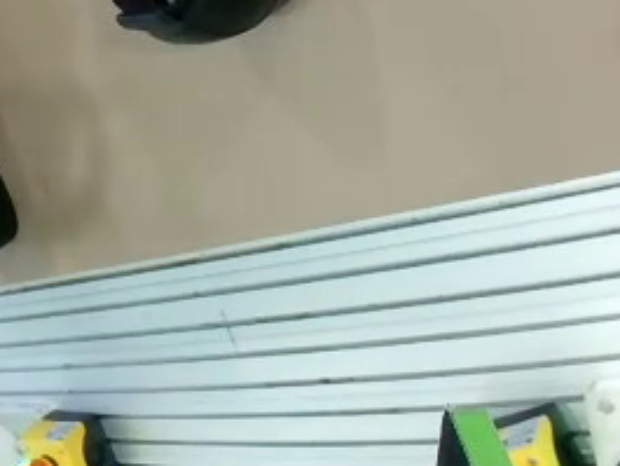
Q1. Say the depth of the point at (24, 392). Give it in centimetres. Leave out the unit.
A1. 91.2

Q2. What depth does the camera see the point at (583, 73) at in centimetres? Leave out the unit.
A2. 37.1

Q3. Please tell me the depth of the point at (148, 228) as seen from the camera. Give it in centimetres. Leave out the unit.
A3. 53.0

Q4. Calculate the distance from the point at (92, 29) to the point at (389, 251). Give it in centimetres. Leave out the unit.
A4. 26.4

Q5. Of the point at (389, 251) and the point at (338, 12), which sits deeper in the scene?
A5. point at (389, 251)

Q6. What distance separates the point at (464, 106) from the camera in centimetres? Leave out the unit.
A6. 40.4

